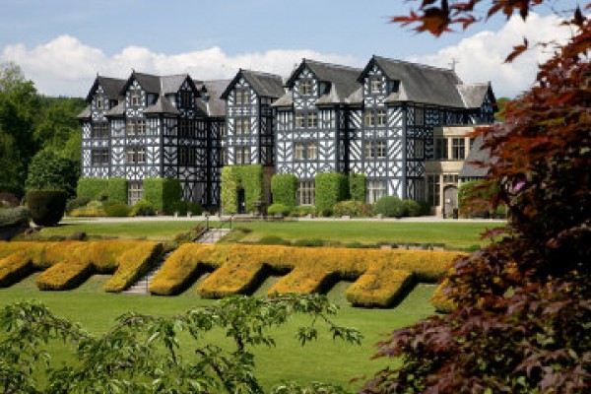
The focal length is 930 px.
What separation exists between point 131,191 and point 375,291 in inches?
1737

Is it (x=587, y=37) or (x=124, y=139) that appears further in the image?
(x=124, y=139)

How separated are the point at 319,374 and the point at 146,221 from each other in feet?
124

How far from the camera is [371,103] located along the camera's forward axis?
63.7m

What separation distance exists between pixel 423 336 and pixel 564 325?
3.97 ft

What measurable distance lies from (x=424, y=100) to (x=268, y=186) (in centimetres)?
1380

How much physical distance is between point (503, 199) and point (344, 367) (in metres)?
13.6

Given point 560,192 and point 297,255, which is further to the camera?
point 297,255

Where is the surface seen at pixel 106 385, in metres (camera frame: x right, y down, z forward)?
(-1.95, 1.95, 9.60)

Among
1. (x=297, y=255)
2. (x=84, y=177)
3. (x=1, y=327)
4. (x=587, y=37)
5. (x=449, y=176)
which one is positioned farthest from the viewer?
(x=84, y=177)

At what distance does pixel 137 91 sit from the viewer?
71.2 metres

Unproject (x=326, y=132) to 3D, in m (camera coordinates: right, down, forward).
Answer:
(2.17, -4.52, 64.94)

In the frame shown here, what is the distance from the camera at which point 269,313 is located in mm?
11352

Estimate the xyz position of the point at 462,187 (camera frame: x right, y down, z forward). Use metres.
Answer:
(10.55, -0.59, 58.59)

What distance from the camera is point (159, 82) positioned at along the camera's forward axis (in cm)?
7238

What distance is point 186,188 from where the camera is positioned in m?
71.8

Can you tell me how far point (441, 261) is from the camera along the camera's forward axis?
1212 inches

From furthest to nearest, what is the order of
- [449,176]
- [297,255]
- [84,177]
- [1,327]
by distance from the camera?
[84,177]
[449,176]
[297,255]
[1,327]

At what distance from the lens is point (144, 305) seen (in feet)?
103

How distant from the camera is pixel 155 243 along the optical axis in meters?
38.3

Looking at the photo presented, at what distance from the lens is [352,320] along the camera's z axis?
2727 cm

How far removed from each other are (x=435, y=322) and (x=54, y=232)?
146 ft

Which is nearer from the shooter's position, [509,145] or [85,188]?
[509,145]
